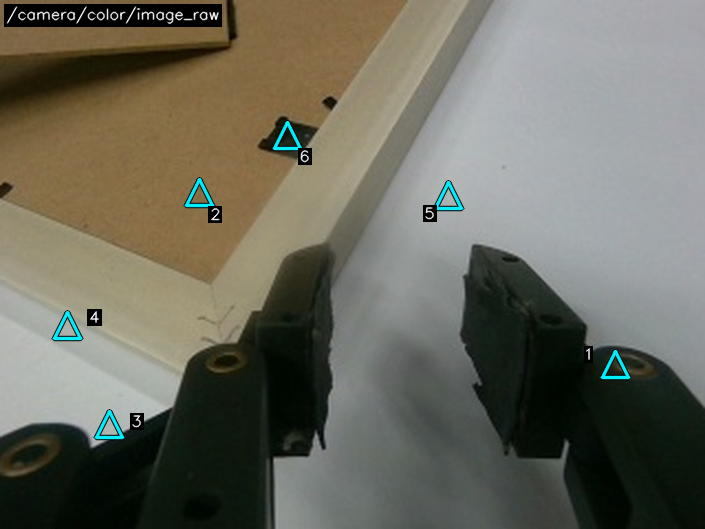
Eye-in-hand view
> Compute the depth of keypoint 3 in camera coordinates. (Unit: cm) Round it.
12 cm.
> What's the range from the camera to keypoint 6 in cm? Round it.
16 cm.
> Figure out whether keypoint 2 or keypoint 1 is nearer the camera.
Keypoint 1.
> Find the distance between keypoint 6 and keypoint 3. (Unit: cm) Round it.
10 cm.
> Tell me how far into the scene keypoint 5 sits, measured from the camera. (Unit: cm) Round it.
15 cm.
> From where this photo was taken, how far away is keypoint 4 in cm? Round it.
15 cm.
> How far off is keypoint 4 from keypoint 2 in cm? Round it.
6 cm.
